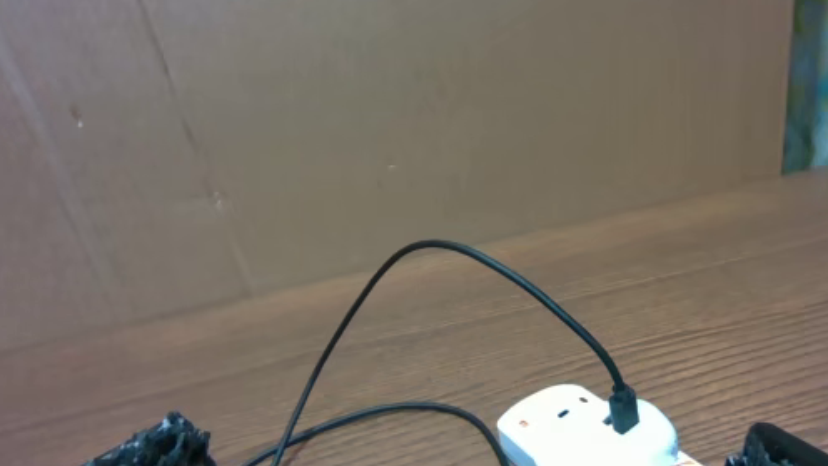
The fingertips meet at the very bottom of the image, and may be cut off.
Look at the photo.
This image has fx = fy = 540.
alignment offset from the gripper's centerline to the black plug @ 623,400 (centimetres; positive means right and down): 6.9, 10.3
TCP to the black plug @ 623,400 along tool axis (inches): 5.4
